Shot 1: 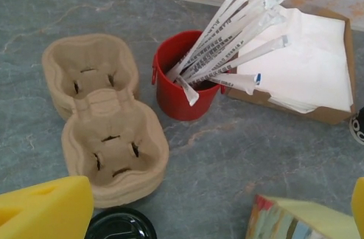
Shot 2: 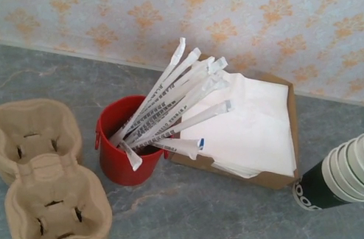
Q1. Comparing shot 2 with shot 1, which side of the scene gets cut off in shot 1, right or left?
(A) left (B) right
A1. B

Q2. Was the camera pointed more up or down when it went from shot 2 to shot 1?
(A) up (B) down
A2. B

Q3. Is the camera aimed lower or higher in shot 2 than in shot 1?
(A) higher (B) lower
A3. A

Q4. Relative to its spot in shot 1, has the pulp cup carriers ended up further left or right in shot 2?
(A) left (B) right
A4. A

